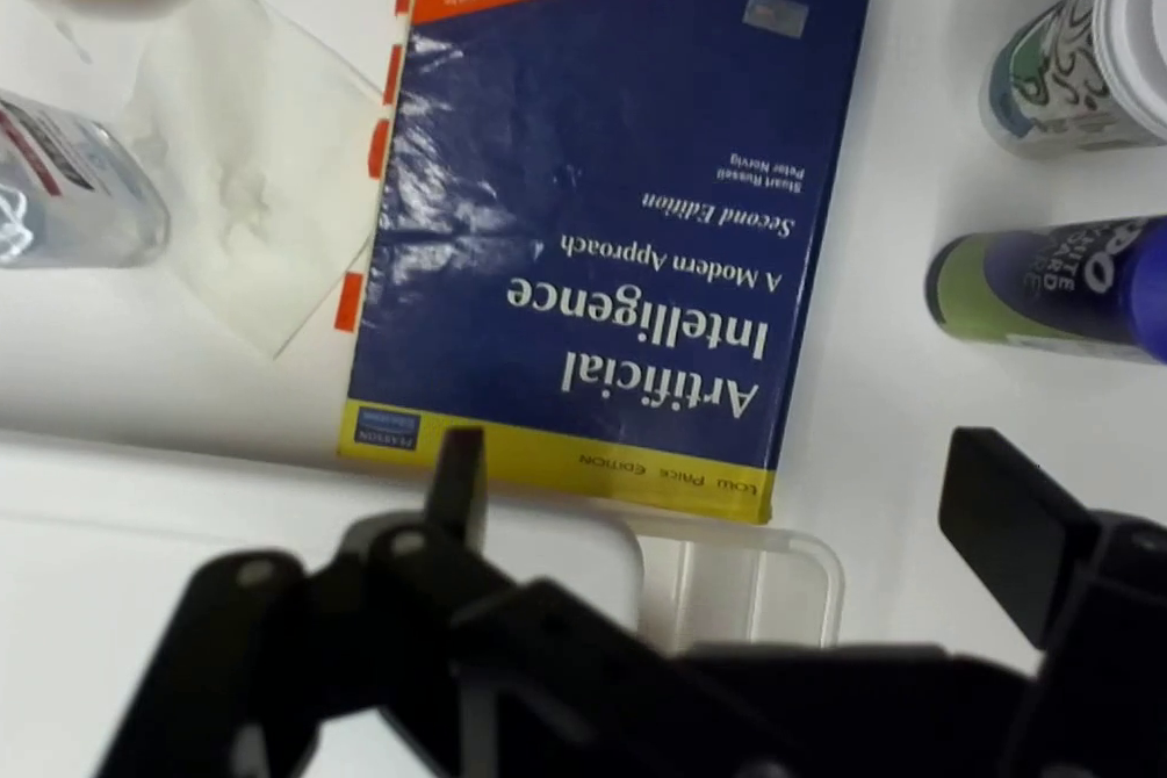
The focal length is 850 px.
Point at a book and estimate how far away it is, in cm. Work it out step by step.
Pixel: (602, 256)
Endpoints: (386, 166), (819, 240)
Apparent size = sqrt((819 - 386)^2 + (240 - 166)^2) = 439 px
Real size: about 18.0 cm
Distance = focal length * real size / apparent size = 850 * 18.0 / 439 = 34.9 cm
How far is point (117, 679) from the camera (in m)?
0.273
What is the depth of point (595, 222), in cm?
34.7
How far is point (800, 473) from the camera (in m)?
0.408
